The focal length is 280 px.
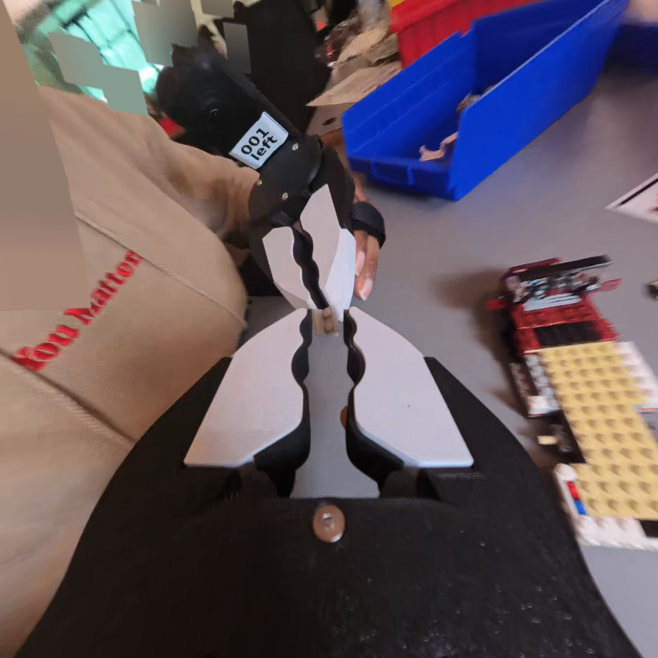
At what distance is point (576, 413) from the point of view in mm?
164

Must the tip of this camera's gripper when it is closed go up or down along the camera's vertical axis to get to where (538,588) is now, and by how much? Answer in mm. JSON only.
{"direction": "down", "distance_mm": 48}

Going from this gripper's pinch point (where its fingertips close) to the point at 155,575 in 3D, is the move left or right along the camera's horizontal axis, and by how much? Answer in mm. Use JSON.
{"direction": "left", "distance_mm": 27}

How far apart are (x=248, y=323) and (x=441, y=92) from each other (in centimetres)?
50.0

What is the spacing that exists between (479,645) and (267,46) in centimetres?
139.4

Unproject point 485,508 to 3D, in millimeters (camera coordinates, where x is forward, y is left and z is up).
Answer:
(55, -31, -36)

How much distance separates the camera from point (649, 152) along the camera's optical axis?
0.283m

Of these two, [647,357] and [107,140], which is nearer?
[647,357]

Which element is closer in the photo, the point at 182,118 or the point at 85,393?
the point at 182,118

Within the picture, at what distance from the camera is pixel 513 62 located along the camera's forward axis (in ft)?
1.411

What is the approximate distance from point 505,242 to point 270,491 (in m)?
0.324

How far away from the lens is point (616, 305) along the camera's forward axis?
0.690 feet

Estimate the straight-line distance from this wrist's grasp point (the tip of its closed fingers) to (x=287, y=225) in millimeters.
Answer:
104

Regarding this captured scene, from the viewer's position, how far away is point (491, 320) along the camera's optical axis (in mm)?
241

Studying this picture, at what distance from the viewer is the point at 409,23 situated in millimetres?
526

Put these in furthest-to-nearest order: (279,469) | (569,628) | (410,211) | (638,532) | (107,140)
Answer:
(410,211), (107,140), (638,532), (279,469), (569,628)

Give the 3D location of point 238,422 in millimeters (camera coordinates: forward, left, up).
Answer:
(72, 24, -24)

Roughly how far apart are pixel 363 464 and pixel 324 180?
0.179m

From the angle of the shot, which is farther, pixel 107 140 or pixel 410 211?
pixel 410 211

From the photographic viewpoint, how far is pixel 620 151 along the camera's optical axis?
0.298 metres

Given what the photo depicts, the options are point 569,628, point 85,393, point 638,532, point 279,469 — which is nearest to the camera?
point 569,628

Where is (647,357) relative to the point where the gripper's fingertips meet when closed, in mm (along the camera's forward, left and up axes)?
(40, -213, -27)

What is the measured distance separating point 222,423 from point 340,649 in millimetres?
49

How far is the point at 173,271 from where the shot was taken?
0.905 ft

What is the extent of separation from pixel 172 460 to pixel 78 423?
0.187 m

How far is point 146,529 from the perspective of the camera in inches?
2.05

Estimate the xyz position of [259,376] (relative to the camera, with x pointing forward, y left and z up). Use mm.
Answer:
(87, 22, -15)
